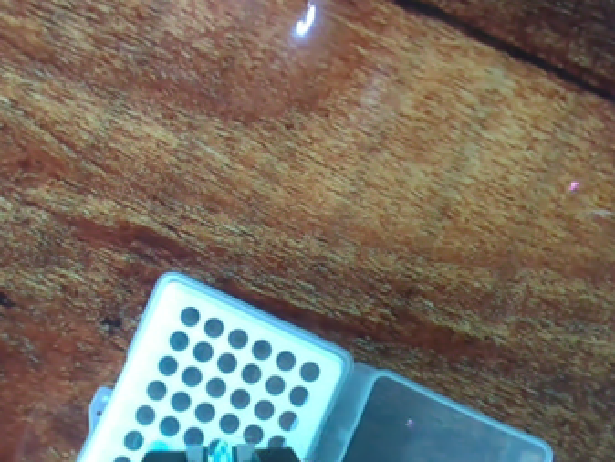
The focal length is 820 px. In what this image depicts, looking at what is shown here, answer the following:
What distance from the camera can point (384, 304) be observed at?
0.394 meters

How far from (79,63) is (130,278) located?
0.105 m

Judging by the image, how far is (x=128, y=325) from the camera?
1.238ft

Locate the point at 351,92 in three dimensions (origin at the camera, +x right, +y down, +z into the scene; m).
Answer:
(0.021, -0.067, 0.399)

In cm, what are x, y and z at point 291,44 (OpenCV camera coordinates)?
(-0.8, -8.9, 39.7)

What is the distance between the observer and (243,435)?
1.062 ft

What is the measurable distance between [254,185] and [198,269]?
0.157 ft

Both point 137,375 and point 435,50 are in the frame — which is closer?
point 137,375

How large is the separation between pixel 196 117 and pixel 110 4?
0.222ft

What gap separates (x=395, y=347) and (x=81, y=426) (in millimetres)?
150

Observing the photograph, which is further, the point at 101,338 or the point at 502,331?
the point at 502,331

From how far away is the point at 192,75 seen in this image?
0.390 metres

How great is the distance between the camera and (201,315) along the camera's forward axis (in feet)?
1.071

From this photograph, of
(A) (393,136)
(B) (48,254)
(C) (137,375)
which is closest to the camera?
(C) (137,375)

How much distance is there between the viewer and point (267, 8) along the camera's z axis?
15.62 inches

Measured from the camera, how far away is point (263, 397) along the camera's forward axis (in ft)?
1.070

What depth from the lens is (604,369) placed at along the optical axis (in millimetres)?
406

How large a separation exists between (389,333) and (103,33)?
7.73 inches

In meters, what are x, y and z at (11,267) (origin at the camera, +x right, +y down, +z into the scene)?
(-0.137, 0.017, 0.372)

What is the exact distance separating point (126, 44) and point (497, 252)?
20.2 cm

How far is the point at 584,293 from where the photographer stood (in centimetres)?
40.7

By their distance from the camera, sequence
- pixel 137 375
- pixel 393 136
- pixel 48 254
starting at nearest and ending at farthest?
pixel 137 375 → pixel 48 254 → pixel 393 136

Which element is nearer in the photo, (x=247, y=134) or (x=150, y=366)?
(x=150, y=366)
